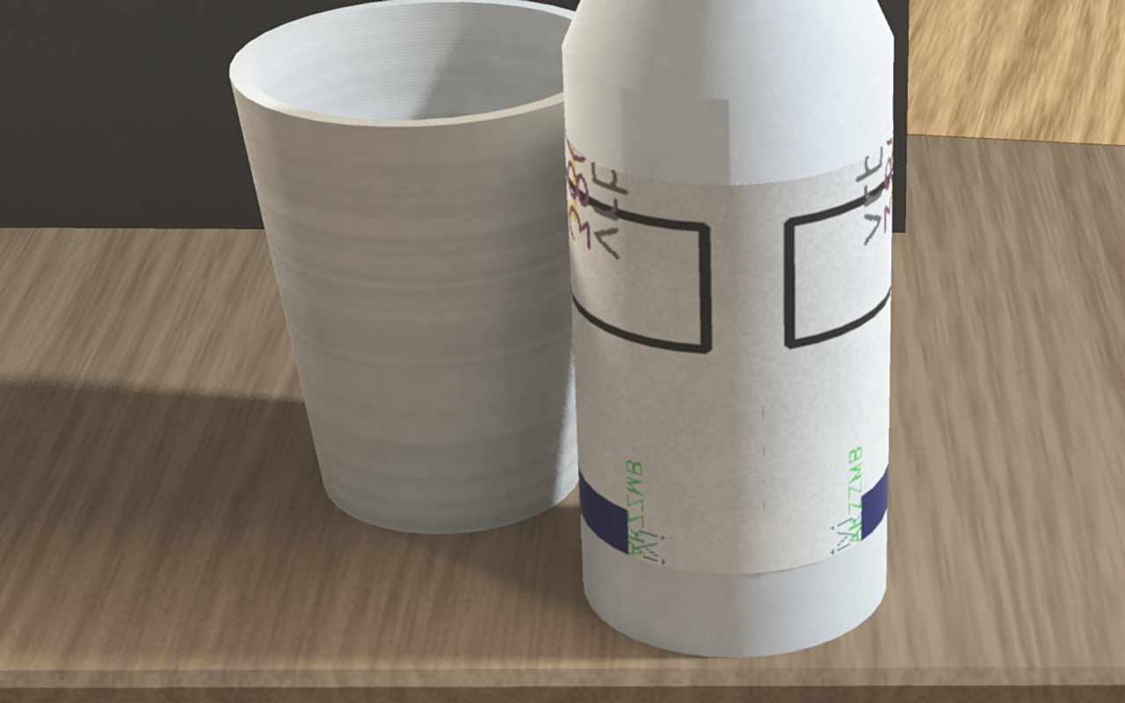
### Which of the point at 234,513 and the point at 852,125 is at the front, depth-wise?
point at 852,125

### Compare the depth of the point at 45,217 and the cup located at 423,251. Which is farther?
point at 45,217

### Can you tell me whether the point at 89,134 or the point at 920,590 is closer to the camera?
point at 920,590

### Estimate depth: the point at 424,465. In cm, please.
46.2

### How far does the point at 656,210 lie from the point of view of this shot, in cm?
40.1

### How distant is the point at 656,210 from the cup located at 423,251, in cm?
5.3

